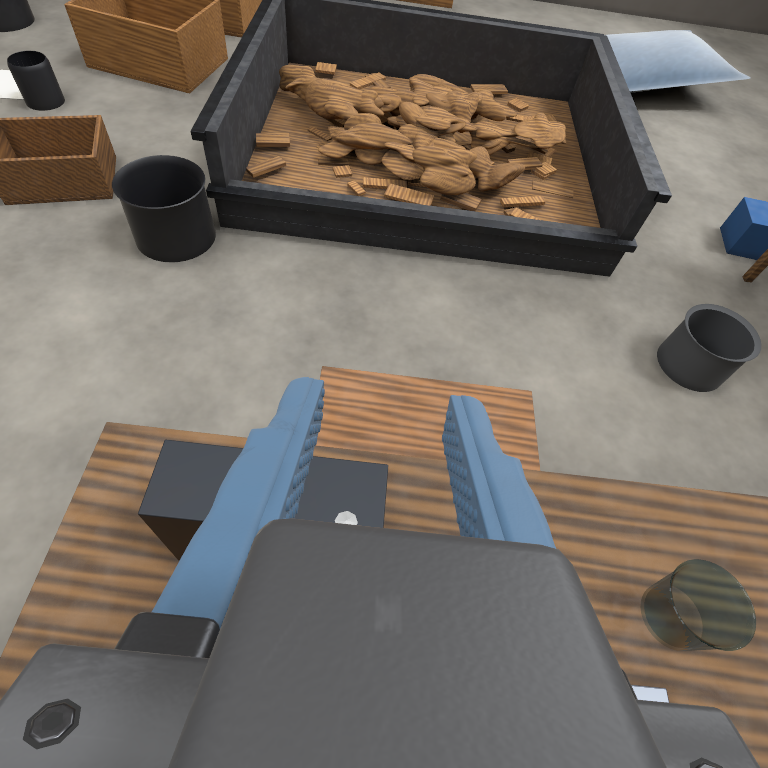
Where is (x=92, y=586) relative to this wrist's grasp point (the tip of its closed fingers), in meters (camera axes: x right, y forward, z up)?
(-0.376, 0.482, -0.252)

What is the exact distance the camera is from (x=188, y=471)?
0.56m

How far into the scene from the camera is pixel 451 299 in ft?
6.77

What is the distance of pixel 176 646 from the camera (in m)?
0.07

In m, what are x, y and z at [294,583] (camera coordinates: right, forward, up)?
(-0.007, 0.041, -0.016)

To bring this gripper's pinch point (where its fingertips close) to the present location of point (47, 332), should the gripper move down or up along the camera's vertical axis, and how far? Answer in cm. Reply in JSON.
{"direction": "up", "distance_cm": 19.0}

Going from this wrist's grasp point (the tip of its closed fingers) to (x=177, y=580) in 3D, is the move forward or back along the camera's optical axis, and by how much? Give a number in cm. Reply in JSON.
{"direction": "back", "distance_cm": 8.8}

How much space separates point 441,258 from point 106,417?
1436 mm

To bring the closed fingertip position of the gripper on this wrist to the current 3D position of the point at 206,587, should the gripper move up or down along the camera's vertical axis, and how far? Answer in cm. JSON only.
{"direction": "down", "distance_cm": 2.4}

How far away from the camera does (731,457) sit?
5.780 ft

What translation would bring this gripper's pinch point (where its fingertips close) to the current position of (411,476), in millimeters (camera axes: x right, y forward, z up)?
(42, 611, -134)

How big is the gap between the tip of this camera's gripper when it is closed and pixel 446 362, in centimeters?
172.6

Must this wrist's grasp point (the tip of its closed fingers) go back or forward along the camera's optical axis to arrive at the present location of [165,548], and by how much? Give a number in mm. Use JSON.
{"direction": "forward", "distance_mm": 516}

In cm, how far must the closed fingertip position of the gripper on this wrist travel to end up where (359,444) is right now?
102.3

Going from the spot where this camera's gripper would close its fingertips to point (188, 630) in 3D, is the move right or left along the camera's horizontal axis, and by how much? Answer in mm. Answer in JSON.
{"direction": "left", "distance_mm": 27}

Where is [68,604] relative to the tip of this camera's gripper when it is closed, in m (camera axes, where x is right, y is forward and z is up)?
(-0.398, 0.467, -0.269)

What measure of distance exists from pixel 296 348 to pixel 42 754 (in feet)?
6.00

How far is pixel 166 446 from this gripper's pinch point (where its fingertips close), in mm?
481

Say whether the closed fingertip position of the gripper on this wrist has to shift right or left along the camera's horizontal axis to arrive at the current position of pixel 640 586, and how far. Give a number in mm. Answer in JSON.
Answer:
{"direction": "right", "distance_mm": 365}

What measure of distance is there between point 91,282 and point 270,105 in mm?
1308
